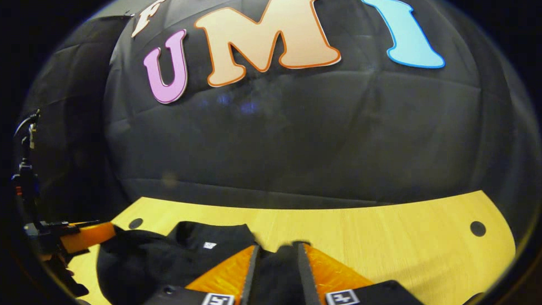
the garment at pixel (161,259) vs the surface at (188,250) farther: the surface at (188,250)
the table at pixel (394,242) ↔ the garment at pixel (161,259) distance: 380 mm
the table at pixel (394,242) z distance from camera: 201 mm
viewer distance to the surface at (368,99): 362 mm
the surface at (394,122) range from camera: 352 mm
nearer the camera, the surface at (396,274) or the surface at (404,171): the surface at (396,274)
